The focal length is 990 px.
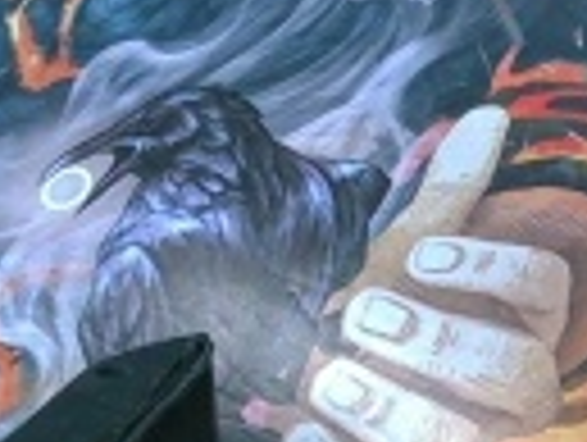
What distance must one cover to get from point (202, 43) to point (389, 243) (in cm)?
4.7

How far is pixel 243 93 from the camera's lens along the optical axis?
0.452 ft

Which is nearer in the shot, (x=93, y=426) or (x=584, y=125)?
(x=93, y=426)

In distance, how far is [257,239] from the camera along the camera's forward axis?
0.122 meters

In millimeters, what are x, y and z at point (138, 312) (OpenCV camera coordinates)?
(-16, 10, 114)

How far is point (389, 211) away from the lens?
11.8cm

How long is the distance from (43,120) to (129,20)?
0.065ft

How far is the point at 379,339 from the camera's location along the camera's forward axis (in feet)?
0.356

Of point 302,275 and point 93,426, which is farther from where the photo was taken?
point 302,275

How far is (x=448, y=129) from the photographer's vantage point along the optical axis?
0.403 feet

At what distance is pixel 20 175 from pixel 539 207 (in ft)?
0.228

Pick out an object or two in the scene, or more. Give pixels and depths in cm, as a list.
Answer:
- cover (2,79): 15.4 cm

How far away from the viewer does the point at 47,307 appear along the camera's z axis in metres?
0.126

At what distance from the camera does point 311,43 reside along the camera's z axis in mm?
139

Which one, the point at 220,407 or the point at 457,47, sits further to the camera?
the point at 457,47

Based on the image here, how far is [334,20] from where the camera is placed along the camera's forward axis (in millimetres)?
141

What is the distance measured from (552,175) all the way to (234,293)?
39 mm

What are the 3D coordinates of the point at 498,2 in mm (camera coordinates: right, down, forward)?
(28, -29, 133)
